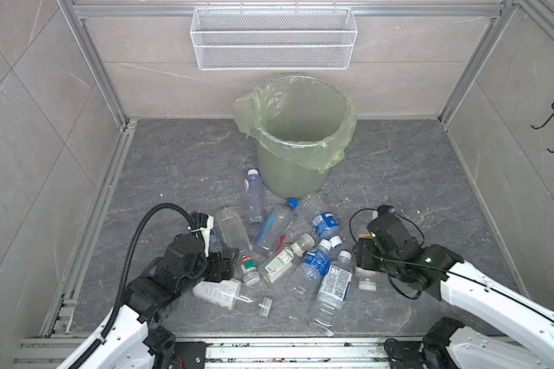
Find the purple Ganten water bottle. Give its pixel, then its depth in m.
(254, 189), 1.028 m
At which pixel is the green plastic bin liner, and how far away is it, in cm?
(299, 116), 98.1 cm
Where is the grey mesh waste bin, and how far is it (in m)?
(289, 178), 0.971 m
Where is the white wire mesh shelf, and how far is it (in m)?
(237, 43), 0.952 m
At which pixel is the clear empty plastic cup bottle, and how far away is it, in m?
(234, 225), 0.961 m
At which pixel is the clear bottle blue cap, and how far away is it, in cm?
(277, 220), 95.7 cm
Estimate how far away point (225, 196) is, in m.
1.027
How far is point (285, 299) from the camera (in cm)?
84.0
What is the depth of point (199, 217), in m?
0.726
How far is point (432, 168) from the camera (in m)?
1.099
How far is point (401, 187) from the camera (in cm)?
105.4
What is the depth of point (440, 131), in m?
1.216
